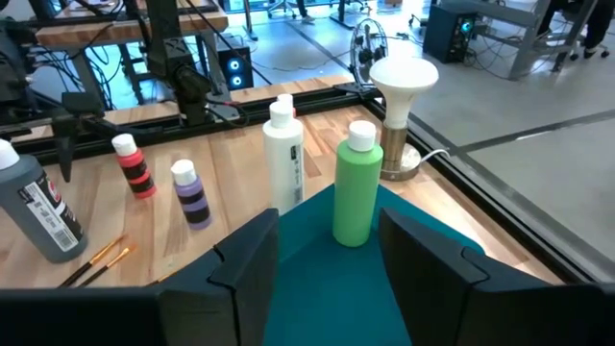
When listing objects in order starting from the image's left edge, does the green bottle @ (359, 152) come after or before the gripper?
after
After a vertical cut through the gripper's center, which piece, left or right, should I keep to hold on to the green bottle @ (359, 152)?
right
